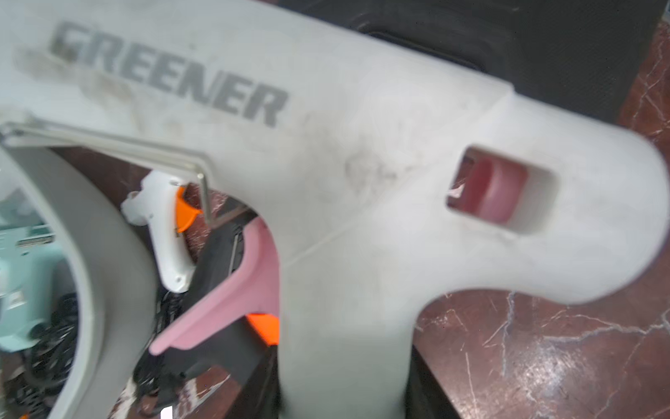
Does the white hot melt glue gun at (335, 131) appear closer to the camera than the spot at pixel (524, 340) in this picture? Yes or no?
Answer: yes
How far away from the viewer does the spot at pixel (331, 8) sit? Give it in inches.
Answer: Looks like 7.5 inches.
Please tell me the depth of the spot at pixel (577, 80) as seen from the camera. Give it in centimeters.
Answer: 15.4 centimeters.
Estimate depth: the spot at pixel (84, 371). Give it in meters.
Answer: The camera is 0.192 meters from the spot at pixel (84, 371).
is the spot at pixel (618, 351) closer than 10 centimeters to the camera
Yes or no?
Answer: no
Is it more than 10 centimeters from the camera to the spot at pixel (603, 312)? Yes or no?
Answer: yes
